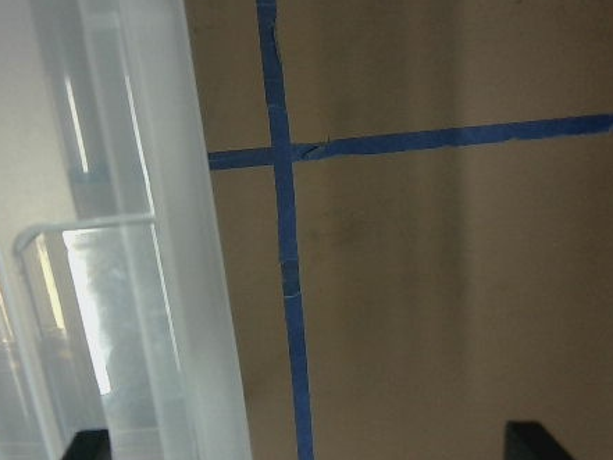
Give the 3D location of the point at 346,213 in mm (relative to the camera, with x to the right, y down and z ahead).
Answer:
(22, -9, 357)

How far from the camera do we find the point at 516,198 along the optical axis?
1.185ft

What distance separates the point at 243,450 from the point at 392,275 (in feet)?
0.573

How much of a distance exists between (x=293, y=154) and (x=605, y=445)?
0.909 ft

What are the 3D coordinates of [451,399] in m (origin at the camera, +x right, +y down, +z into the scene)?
(0.088, 0.104, 0.407)

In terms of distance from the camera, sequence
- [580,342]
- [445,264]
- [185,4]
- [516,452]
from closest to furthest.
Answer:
[516,452]
[185,4]
[445,264]
[580,342]

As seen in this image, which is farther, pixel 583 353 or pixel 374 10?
pixel 583 353

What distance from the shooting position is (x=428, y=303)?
0.382 metres

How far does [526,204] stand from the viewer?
0.363m

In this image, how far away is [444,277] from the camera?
0.376 m

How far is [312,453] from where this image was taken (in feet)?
1.361

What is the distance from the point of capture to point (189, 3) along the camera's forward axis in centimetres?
31.0

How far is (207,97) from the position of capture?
0.327m

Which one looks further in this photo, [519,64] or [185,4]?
[519,64]

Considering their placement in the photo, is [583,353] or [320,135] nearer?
[320,135]

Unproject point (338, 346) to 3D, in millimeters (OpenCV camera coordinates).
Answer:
(19, 69, 388)

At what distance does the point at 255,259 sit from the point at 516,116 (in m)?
0.158

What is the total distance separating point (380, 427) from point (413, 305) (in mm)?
87

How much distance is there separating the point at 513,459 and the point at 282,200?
0.223m

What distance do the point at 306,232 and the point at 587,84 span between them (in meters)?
0.164

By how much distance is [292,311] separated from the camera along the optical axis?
377 mm

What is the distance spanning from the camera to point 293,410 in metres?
0.402

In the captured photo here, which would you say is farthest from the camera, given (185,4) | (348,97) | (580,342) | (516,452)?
(580,342)
